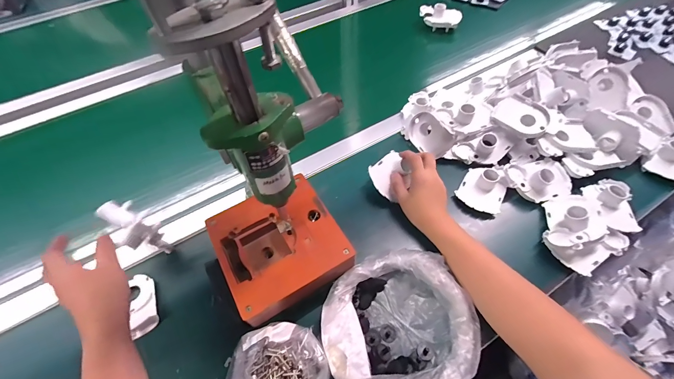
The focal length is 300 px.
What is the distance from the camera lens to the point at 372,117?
3.371 feet

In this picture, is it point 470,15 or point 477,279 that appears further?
point 470,15

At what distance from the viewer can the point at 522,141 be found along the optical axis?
500mm

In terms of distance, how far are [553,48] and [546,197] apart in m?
0.344

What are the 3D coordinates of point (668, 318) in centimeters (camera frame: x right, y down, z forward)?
(65.2, 25.5, 59.2)

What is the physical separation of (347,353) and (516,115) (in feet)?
1.499

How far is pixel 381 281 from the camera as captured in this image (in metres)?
0.412

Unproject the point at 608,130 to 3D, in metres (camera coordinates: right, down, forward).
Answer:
(0.437, -0.095, 0.485)

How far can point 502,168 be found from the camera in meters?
0.489

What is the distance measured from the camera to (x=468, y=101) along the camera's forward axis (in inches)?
22.41

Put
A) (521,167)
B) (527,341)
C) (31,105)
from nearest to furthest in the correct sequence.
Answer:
(527,341) → (521,167) → (31,105)

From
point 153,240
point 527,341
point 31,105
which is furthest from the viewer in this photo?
point 31,105

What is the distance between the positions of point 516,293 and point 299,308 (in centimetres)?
28.3

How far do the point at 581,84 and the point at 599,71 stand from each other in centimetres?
5.3

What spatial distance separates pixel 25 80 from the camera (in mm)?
1305

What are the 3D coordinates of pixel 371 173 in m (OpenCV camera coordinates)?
(0.054, -0.025, 0.475)

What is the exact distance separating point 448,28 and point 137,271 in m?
0.834

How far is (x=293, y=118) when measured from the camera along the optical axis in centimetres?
27.9

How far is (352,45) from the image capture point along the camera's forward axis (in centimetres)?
96.9

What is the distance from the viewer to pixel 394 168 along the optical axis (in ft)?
1.589

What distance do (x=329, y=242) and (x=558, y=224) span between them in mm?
328

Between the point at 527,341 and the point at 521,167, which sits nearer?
the point at 527,341
